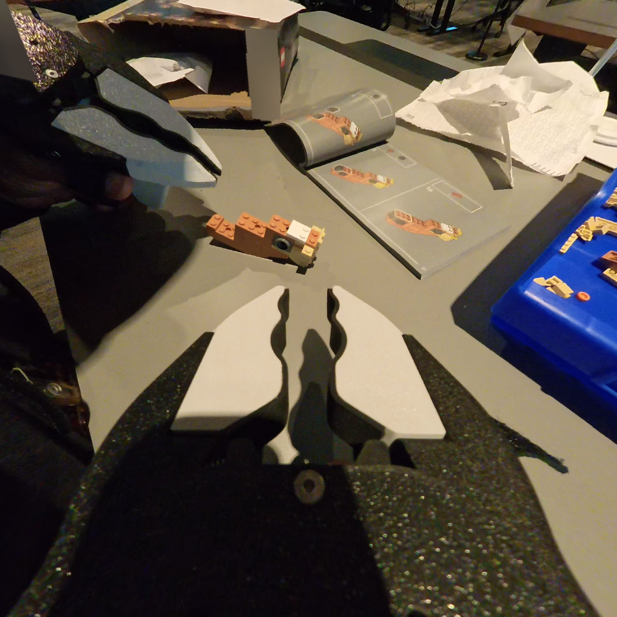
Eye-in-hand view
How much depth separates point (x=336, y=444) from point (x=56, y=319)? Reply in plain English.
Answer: My estimate is 0.843 meters.
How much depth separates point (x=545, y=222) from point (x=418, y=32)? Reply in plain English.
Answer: My estimate is 3.217 meters.
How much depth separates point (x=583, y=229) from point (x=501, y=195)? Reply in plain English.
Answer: My estimate is 0.043 meters.
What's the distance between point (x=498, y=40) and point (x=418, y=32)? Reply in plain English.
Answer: Just about 1.011 meters.
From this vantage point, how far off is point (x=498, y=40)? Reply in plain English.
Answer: 3.311 meters, roughly.
